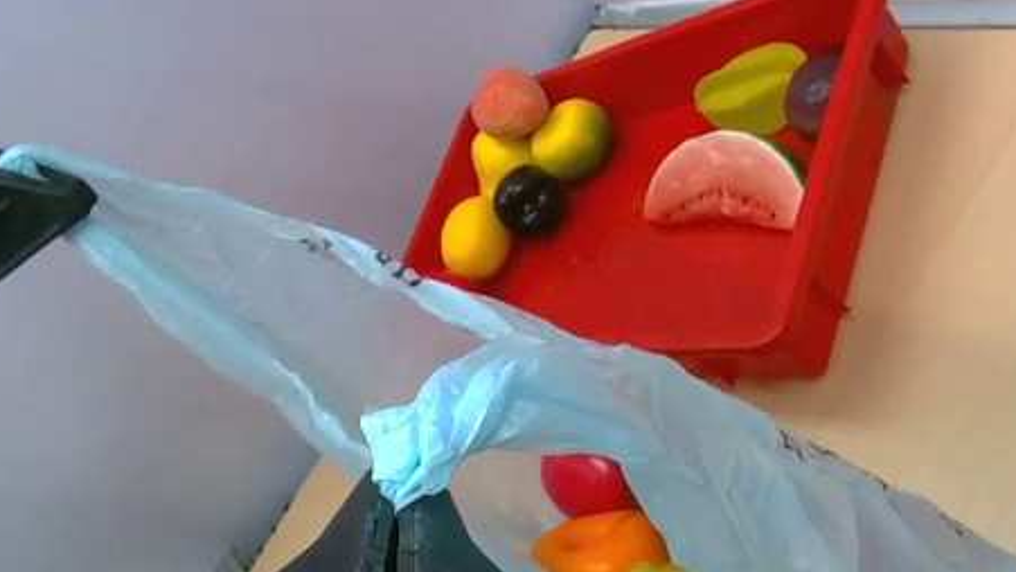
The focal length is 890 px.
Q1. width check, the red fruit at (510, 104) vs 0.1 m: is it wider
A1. No

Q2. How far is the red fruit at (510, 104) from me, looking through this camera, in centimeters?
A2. 79.4 cm

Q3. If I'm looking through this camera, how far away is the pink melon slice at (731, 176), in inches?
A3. 25.0 in

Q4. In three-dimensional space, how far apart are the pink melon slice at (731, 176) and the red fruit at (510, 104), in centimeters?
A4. 23.6 cm

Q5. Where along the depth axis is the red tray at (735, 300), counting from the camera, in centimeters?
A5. 61.8 cm

